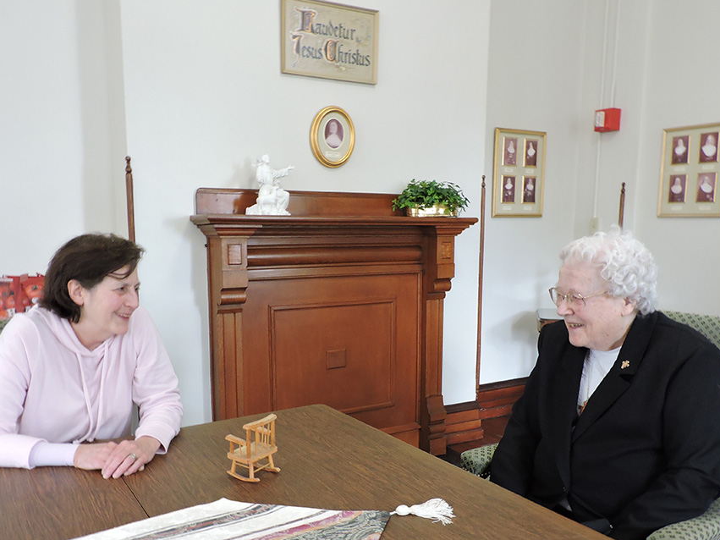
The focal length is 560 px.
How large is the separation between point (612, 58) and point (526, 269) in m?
1.55

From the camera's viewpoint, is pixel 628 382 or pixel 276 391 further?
pixel 276 391

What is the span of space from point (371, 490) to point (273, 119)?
2.02 metres

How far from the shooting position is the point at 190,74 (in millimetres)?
2500

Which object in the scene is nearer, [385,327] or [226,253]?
[226,253]

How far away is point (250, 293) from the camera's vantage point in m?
2.68

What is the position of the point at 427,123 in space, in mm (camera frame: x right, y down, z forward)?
(372, -804, 3109)

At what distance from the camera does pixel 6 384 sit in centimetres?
134

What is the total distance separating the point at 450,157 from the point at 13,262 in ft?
7.45

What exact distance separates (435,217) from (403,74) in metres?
0.80

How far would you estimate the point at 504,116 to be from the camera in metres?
3.82

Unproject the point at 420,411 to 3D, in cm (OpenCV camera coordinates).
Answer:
(34, 80, 318)

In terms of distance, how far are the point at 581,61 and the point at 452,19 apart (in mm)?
1442

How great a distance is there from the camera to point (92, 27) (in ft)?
8.53

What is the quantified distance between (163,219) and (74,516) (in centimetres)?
169

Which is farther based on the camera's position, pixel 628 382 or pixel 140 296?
pixel 140 296

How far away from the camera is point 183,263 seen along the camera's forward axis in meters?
2.57

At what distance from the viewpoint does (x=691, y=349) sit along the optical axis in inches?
54.4

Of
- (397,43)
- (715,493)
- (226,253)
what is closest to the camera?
(715,493)

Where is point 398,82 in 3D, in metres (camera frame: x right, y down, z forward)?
(0.20, -1.00, 3.01)

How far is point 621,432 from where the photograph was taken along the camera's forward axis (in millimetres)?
1423

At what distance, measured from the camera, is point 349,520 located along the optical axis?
99cm

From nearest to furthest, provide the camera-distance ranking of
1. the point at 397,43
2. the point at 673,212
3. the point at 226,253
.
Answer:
the point at 226,253
the point at 397,43
the point at 673,212
